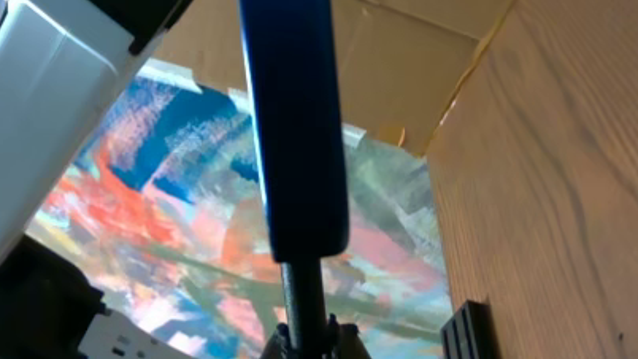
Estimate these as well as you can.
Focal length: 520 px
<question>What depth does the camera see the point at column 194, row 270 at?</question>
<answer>111.7 cm</answer>
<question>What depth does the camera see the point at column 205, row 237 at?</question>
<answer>105.1 cm</answer>
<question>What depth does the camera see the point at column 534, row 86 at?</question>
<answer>58.0 cm</answer>
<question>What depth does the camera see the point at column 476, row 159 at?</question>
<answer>66.4 cm</answer>
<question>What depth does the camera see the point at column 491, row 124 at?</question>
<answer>65.8 cm</answer>
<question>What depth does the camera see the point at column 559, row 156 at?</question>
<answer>49.7 cm</answer>
